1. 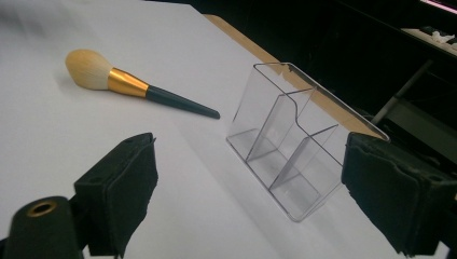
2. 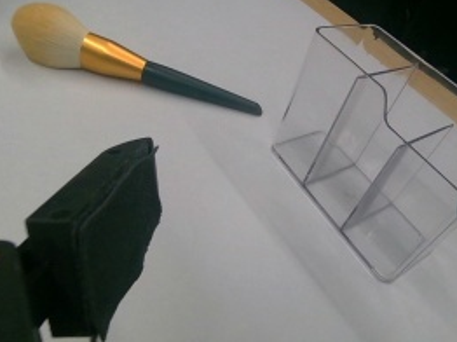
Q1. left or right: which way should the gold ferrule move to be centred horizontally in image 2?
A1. right

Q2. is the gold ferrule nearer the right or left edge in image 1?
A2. left

